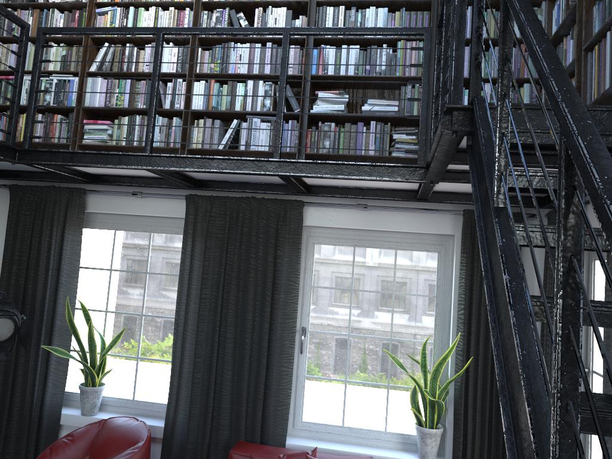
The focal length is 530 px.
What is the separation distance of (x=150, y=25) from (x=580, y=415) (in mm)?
4138

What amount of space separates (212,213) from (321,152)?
38.3 inches

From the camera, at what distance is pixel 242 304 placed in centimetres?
398

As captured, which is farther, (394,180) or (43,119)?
(43,119)

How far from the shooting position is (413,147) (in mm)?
3739

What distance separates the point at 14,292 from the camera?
426 cm

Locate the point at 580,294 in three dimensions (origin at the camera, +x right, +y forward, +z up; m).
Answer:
(0.40, 0.77, -0.13)

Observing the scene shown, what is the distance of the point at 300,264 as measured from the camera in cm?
398

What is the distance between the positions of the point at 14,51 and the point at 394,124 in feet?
8.59

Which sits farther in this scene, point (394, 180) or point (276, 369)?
point (276, 369)

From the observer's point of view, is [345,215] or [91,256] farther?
[91,256]

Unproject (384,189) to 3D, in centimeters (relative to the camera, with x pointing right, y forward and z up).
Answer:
(58, 391, 14)

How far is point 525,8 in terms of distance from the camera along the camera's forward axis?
1181mm

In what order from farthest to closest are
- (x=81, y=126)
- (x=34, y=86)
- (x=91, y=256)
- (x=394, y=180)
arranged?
(x=91, y=256), (x=81, y=126), (x=34, y=86), (x=394, y=180)

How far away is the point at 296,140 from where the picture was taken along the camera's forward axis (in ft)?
12.7

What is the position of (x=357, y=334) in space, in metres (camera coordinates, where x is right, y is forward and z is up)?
(0.39, 4.04, -0.96)

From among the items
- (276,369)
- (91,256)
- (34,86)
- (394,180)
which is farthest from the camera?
(91,256)

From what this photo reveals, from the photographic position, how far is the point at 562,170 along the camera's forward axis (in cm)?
80

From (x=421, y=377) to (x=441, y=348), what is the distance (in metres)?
0.26

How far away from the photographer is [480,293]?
369 centimetres

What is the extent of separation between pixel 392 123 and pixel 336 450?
7.89ft

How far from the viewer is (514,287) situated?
1116 mm

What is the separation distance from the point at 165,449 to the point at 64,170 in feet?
7.27
